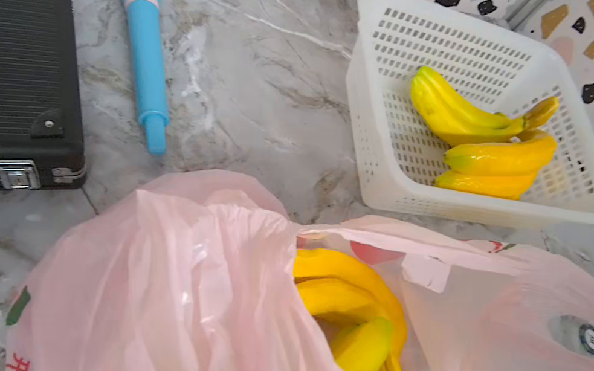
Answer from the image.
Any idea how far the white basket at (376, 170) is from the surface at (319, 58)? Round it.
Approximately 21cm
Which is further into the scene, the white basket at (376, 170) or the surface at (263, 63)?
The surface at (263, 63)
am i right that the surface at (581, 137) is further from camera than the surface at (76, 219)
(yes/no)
Yes
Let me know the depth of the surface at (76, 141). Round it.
Approximately 33cm
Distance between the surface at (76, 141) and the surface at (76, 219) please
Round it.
Approximately 7cm
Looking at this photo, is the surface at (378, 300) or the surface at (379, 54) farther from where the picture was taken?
The surface at (379, 54)
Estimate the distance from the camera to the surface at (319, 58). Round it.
Approximately 60cm
